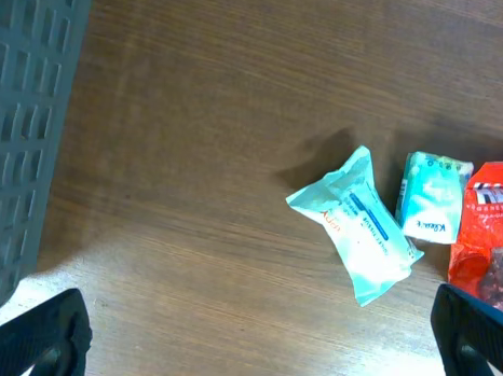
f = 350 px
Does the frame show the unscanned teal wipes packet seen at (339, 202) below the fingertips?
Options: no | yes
no
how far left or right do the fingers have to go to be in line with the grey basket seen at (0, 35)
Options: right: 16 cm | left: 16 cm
left: 16 cm
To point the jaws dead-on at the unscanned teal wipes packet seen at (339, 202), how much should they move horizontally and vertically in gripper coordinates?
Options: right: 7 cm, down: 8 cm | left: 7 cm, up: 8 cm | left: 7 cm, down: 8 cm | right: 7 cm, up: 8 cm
right: 7 cm, down: 8 cm
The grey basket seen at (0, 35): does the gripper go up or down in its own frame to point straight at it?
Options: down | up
up
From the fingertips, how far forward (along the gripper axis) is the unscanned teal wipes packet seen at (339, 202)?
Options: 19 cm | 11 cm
19 cm
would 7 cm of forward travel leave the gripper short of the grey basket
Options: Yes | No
Yes
